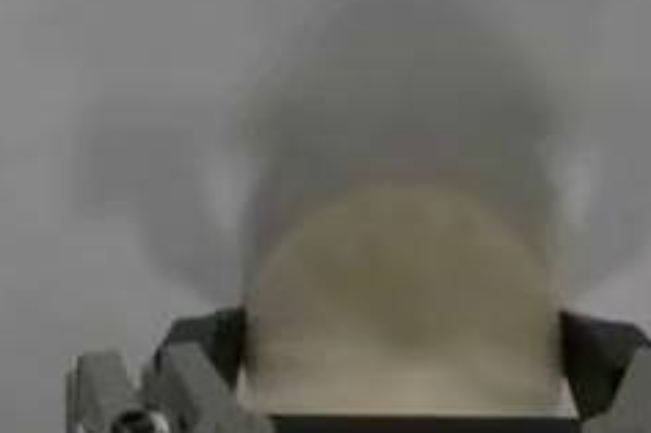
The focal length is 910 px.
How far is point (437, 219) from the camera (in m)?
0.230
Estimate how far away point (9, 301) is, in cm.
22.6
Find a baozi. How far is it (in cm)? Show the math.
Location: (395, 290)
Endpoints: (246, 301), (555, 301)
Span in pixels = 555 − 246 = 309 px
True span ≈ 8.0 cm
Depth = focal length × true span ÷ span in pixels = 910 × 8.0 ÷ 309 = 23.6 cm
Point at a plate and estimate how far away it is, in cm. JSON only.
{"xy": [20, 20], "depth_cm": 23.6}
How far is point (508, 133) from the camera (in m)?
0.246
